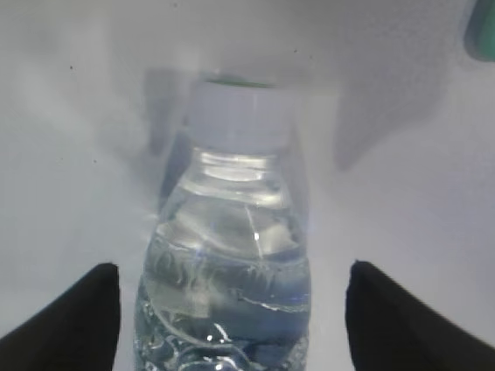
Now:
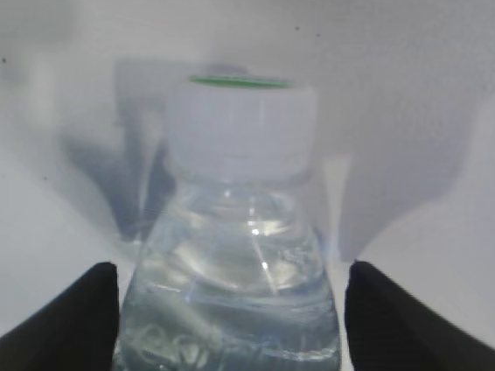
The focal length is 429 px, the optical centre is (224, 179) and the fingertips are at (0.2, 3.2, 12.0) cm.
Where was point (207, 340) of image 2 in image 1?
[210, 297]
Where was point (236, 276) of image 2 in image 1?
[233, 240]
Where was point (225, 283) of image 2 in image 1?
[224, 245]
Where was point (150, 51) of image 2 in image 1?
[175, 63]
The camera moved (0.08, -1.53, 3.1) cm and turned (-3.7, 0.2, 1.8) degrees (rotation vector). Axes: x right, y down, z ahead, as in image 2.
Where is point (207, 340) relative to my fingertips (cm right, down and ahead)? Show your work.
Same point in image 1: (210, 297)
Lens distortion: small
Without the rotation = (210, 297) rotated by (3.7, -0.2, -1.8) degrees = (212, 268)
Shift in y = 268 - 340 = -72 px
Pixels from centre = 268 - 179 = 89 px
Depth = (focal length * move down - pixels from centre * move ahead) / shift = (429 * (-1.53) - 89 * 3.1) / (-72) = (-656.37 - 275.9) / (-72) = -932.27 / (-72) = 12.9 cm
Right of the camera = (x - centre x) * depth / focal length = (207 - 224) * 12.9 / 429 = -0.5 cm
Down from the camera = (y - centre y) * depth / focal length = (340 - 179) * 12.9 / 429 = 4.8 cm
From the fingertips = (right, down, depth) - fingertips = (-0.5, 4.8, 12.9) - (0.2, 3.2, 12.0) = (-0.7, 1.6, 0.9) cm
Would closing now pinch that exact spot? no
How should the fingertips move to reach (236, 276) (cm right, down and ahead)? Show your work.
Same point in image 1: (233, 240)
Lens distortion: small
Without the rotation = (233, 240) rotated by (3.7, -0.2, -1.8) degrees = (233, 212)
Shift in y = 212 - 276 = -64 px
Pixels from centre = 212 - 179 = 33 px
Depth = (focal length * move down - pixels from centre * move ahead) / shift = (429 * (-1.53) - 33 * 3.1) / (-64) = (-656.37 - 102.3) / (-64) = -758.67 / (-64) = 11.9 cm
Right of the camera = (x - centre x) * depth / focal length = (236 - 224) * 11.9 / 429 = 0.3 cm
Down from the camera = (y - centre y) * depth / focal length = (276 - 179) * 11.9 / 429 = 2.7 cm
From the fingertips = (right, down, depth) - fingertips = (0.3, 2.7, 11.9) - (0.2, 3.2, 12.0) = (0.1, -0.5, -0.1) cm
Would closing now pinch that exact spot? yes
